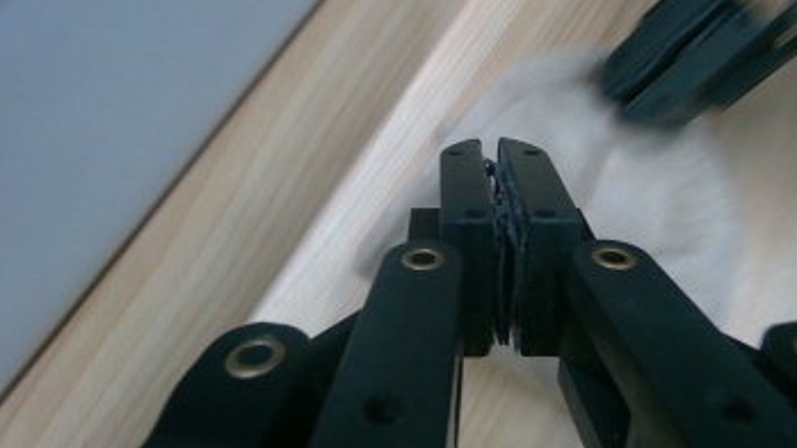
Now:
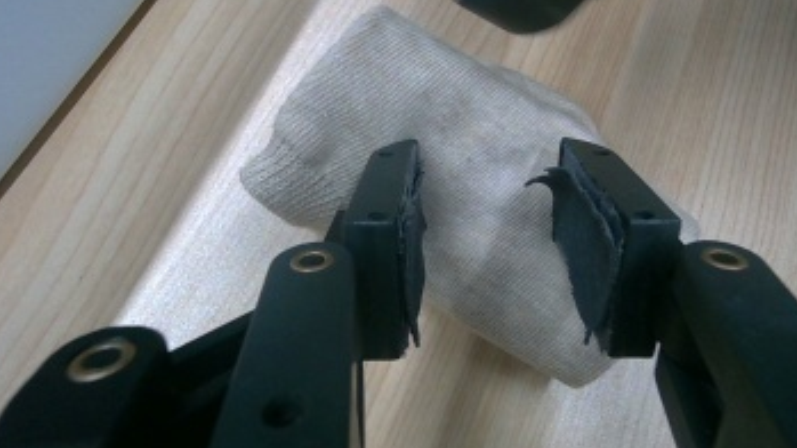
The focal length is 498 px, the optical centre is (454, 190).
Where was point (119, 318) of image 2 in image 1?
[260, 309]
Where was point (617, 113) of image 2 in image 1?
[720, 154]
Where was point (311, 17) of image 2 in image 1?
[434, 50]
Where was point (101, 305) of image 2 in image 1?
[245, 295]
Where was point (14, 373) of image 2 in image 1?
[174, 347]
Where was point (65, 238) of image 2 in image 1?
[217, 234]
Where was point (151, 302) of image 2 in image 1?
[287, 297]
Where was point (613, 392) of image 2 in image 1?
hidden
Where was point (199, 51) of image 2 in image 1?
[336, 77]
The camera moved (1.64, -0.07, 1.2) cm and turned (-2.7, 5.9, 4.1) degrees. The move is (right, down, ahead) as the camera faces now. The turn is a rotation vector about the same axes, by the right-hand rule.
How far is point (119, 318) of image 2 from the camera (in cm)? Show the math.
Same point in image 1: (260, 309)
Lens distortion: small
Corrected for the turn = (260, 309) rotated by (2.7, -5.9, -4.1) degrees = (210, 305)
Disparity in x = 210 - 119 = 91 px
Pixels from centre = 210 - 454 = -244 px
Depth = (focal length × move right - pixels from centre × move ahead) / disparity = (498 × 1.64 - (-244) × 1.2) / 91 = (816.72 - (-292.8)) / 91 = 1109.52 / 91 = 12.2 cm
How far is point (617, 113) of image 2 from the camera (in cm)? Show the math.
Same point in image 1: (720, 154)
Lens distortion: small
Corrected for the turn = (720, 154) rotated by (2.7, -5.9, -4.1) degrees = (655, 116)
Disparity in x = 655 - 617 = 38 px
Pixels from centre = 655 - 454 = 201 px
Depth = (focal length × move right - pixels from centre × move ahead) / disparity = (498 × 1.64 - 201 × 1.2) / 38 = (816.72 - 241.2) / 38 = 575.52 / 38 = 15.1 cm
